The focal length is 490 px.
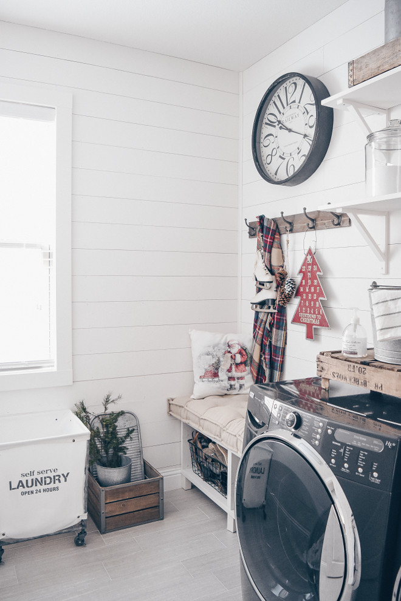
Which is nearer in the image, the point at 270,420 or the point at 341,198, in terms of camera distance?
the point at 270,420

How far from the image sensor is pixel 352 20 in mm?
2156

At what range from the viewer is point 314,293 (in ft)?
7.75

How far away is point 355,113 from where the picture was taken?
6.16 feet

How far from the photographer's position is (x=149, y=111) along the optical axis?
9.09ft

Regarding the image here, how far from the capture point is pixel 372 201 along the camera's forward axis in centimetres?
171

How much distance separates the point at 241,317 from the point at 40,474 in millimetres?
1473

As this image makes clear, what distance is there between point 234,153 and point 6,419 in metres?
2.00

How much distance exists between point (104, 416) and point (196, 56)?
2090 mm

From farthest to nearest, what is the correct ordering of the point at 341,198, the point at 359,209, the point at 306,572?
the point at 341,198 → the point at 359,209 → the point at 306,572

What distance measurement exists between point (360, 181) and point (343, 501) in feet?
4.63

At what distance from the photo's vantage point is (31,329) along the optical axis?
2566mm

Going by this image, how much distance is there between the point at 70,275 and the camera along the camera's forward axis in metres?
2.59

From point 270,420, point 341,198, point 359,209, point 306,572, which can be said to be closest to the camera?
point 306,572

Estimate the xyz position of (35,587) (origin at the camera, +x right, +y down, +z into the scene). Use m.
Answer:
(-0.66, 1.15, 1.97)

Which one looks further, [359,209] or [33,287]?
[33,287]

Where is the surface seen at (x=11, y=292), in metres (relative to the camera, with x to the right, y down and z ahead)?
(-0.97, -0.04, 2.52)

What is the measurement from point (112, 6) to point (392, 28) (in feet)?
4.33

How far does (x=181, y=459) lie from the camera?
9.52ft

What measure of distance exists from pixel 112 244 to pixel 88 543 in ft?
4.93

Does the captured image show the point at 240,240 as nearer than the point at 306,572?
No

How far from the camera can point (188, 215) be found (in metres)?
2.91

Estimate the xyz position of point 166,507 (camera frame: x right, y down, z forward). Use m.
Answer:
(-0.18, 1.13, 2.68)
